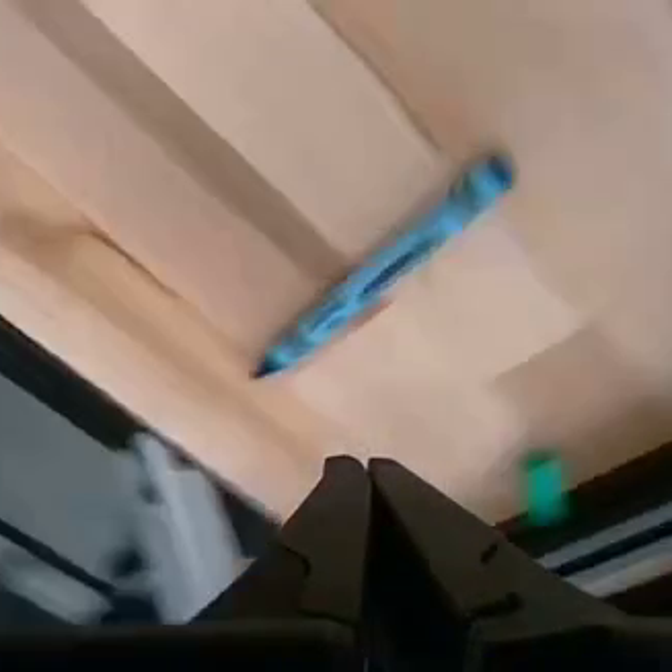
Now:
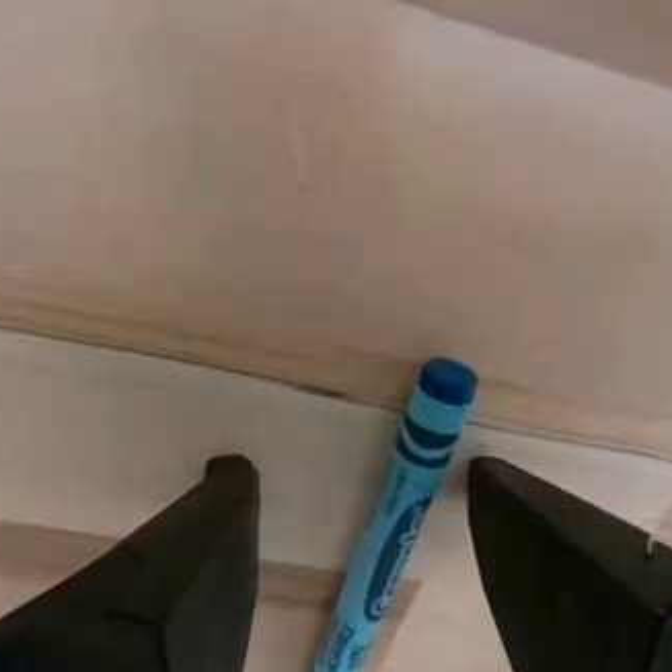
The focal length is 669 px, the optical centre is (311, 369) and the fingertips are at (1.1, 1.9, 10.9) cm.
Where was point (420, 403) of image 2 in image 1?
[480, 170]
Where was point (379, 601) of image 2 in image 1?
[373, 291]
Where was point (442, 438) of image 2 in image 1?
[481, 197]
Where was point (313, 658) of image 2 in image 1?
[300, 317]
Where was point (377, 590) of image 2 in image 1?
[376, 283]
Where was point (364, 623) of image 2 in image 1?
[353, 303]
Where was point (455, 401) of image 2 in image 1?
[502, 180]
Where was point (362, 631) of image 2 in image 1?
[349, 308]
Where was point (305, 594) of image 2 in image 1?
[315, 268]
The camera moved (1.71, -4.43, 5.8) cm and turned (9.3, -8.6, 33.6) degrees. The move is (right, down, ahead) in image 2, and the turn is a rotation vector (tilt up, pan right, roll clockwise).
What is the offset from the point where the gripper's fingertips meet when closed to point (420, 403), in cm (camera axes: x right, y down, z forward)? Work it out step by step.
Match in image 1: (480, 170)
Lens distortion: small
Without the rotation = (480, 170) rotated by (-9.3, 8.6, -33.6) degrees = (466, 186)
Disparity in y = 186 - 403 = -217 px
Pixels from centre = 186 - 369 = -183 px
Depth = (focal length * move down - pixels from centre * move ahead) / disparity = (669 * (-4.43) - (-183) * 5.8) / (-217) = (-2963.67 - (-1061.4)) / (-217) = -1902.27 / (-217) = 8.8 cm
Right of the camera = (x - centre x) * depth / focal length = (420 - 311) * 8.8 / 669 = 1.4 cm
Down from the camera = (y - centre y) * depth / focal length = (403 - 369) * 8.8 / 669 = 0.4 cm
From the fingertips = (right, down, depth) - fingertips = (1.4, 0.4, 8.8) - (1.1, 1.9, 10.9) = (0.3, -1.5, -2.1) cm
Between the fingers? no
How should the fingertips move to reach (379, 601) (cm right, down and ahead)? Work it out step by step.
Match in image 1: (373, 291)
Lens distortion: small
Without the rotation = (373, 291) rotated by (-9.3, 8.6, -33.6) degrees = (446, 343)
Disparity in y = 343 - 601 = -258 px
Pixels from centre = 343 - 369 = -26 px
Depth = (focal length * move down - pixels from centre * move ahead) / disparity = (669 * (-4.43) - (-26) * 5.8) / (-258) = (-2963.67 - (-150.8)) / (-258) = -2812.87 / (-258) = 10.9 cm
Right of the camera = (x - centre x) * depth / focal length = (379 - 311) * 10.9 / 669 = 1.1 cm
Down from the camera = (y - centre y) * depth / focal length = (601 - 369) * 10.9 / 669 = 3.8 cm
From the fingertips = (right, down, depth) - fingertips = (1.1, 3.8, 10.9) - (1.1, 1.9, 10.9) = (0.0, 1.9, 0.0) cm
Between the fingers? no
